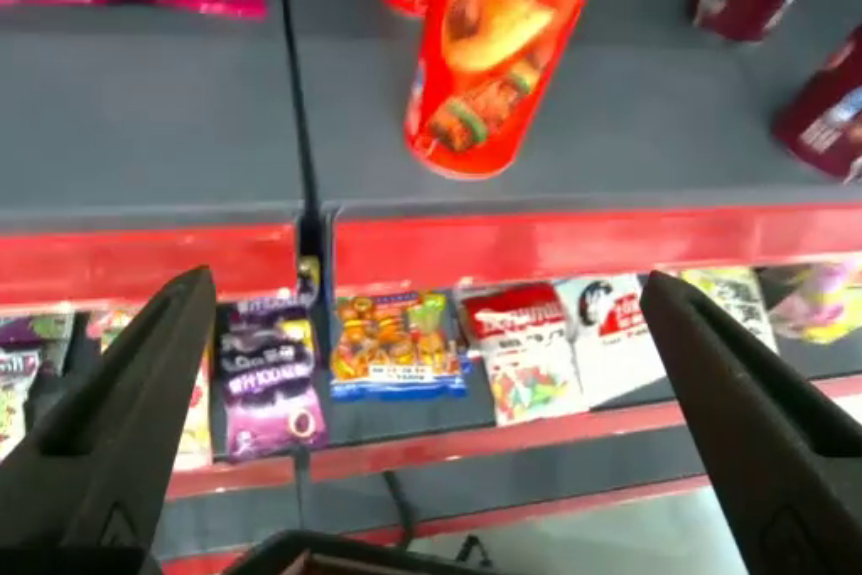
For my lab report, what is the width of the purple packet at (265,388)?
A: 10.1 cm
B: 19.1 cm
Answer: A: 10.1 cm
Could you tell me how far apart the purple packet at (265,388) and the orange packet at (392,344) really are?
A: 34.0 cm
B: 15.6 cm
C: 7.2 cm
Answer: B: 15.6 cm
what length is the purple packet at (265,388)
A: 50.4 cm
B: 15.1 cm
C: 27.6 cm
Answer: B: 15.1 cm
